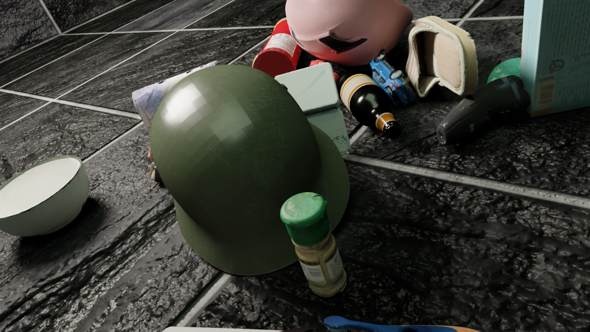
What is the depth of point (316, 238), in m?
0.379
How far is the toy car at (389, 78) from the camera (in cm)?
69.8
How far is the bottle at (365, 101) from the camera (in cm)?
64.2
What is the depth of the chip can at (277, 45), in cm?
90.8
